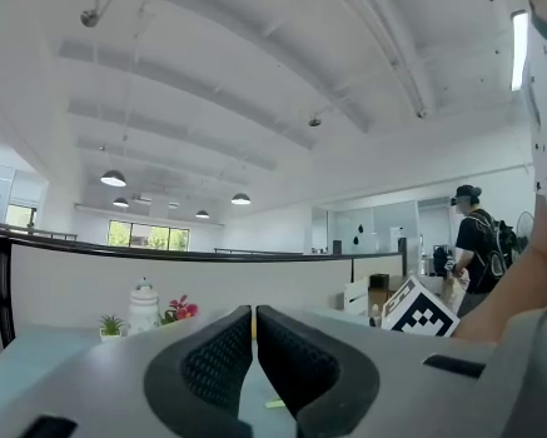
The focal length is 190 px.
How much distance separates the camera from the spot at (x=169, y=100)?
2832 millimeters.
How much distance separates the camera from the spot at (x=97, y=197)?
4223 millimeters.
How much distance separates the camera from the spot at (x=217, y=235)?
5639 millimeters.
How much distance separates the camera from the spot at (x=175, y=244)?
5060 millimeters.
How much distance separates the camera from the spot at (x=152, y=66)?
2088 millimeters.
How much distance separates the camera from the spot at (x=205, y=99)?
2764 millimeters.
